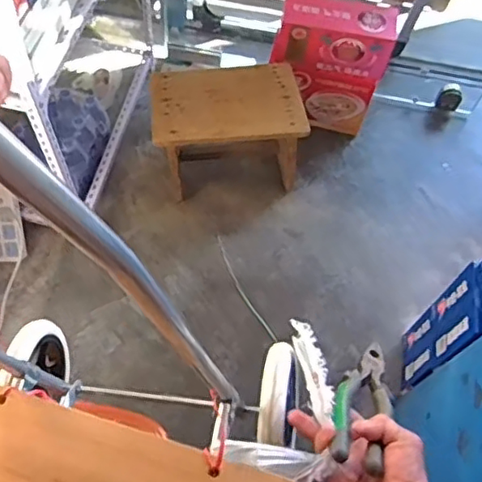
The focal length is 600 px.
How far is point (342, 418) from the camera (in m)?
0.609
